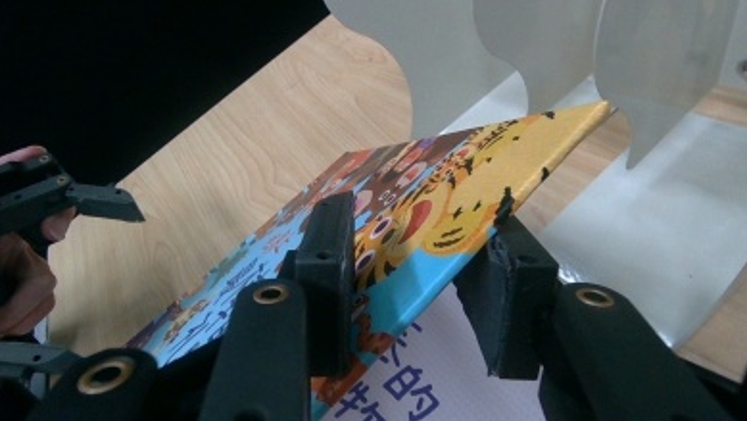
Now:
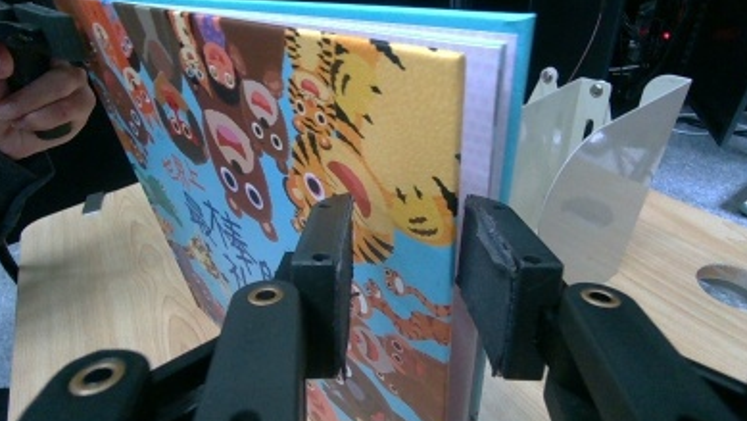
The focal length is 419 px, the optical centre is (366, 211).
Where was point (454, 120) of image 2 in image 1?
moved
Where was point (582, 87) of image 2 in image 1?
out of view
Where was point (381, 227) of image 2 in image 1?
moved
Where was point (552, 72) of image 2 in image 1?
out of view
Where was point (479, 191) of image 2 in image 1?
moved
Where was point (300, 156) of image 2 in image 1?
moved
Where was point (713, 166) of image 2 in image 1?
out of view
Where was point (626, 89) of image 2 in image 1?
out of view
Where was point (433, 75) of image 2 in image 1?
moved
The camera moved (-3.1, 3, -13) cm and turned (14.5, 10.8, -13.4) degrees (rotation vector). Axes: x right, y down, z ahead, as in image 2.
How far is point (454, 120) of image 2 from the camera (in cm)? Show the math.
Same point in image 1: it moved, so can't triangulate
Estimated depth ≈ 7.5 cm
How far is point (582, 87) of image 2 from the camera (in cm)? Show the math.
Same point in image 1: out of view, so can't triangulate
Estimated depth ≈ 31.7 cm
